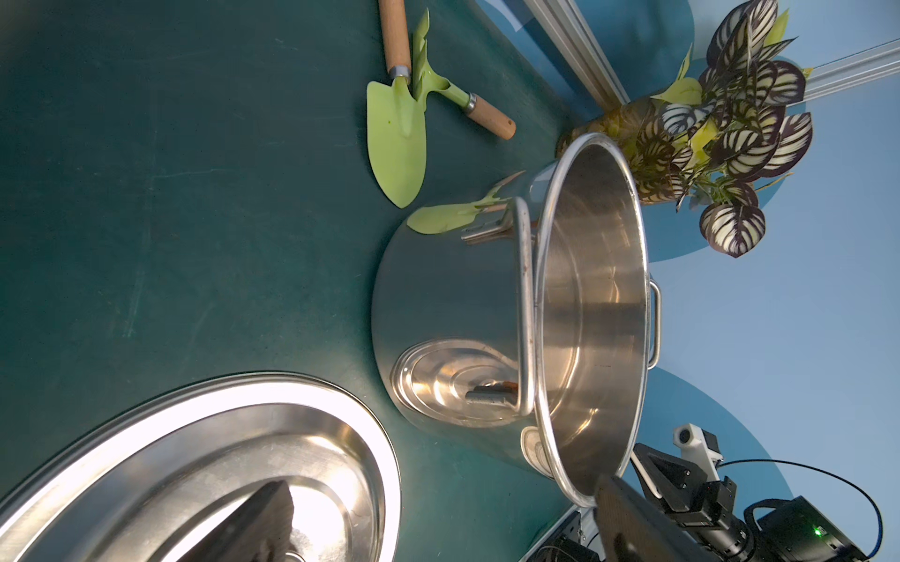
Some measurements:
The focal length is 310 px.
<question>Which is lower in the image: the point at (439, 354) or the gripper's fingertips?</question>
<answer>In the image, the gripper's fingertips appear lower than the point at (439, 354).</answer>
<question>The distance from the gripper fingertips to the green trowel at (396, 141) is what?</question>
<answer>That's about 27.7 cm.</answer>
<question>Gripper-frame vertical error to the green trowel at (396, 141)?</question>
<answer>You'd move 7.3 cm up.</answer>
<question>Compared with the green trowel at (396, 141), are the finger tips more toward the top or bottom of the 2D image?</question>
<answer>The finger tips are nearer the bottom of the 2D image than the green trowel at (396, 141).</answer>
